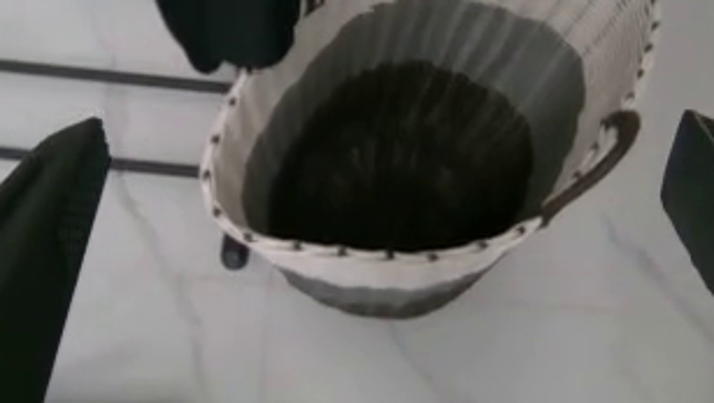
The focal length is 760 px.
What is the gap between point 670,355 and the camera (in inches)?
44.78

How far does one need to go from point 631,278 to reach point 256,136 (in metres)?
0.66

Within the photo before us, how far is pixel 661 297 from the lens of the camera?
1.16 meters

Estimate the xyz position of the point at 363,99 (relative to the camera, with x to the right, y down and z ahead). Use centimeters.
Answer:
(0.9, -14.8, 108.4)

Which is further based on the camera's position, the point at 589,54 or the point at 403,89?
the point at 403,89

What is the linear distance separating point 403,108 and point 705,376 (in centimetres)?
59.3

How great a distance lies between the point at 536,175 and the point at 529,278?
20.7cm

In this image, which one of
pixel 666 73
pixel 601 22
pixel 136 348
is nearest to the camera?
pixel 601 22

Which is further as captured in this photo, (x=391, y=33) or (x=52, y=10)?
(x=52, y=10)

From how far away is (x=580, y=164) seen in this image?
2.521ft

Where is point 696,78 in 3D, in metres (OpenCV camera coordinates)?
(0.579, -0.212, 1.295)

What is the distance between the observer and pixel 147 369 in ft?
3.42

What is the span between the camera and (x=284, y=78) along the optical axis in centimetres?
82.7

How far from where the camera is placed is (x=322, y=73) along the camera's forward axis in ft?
3.06

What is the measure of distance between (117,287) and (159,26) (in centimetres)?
42.2

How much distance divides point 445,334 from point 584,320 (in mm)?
212

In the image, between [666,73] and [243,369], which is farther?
[666,73]

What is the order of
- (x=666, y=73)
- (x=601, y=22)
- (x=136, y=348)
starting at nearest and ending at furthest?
1. (x=601, y=22)
2. (x=136, y=348)
3. (x=666, y=73)

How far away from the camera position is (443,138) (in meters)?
1.15

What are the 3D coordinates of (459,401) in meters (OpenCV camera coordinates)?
(0.142, 0.279, 1.081)

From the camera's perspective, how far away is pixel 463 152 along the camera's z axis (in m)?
1.15

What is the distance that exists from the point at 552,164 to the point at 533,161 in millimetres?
83

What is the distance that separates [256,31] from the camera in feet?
1.48
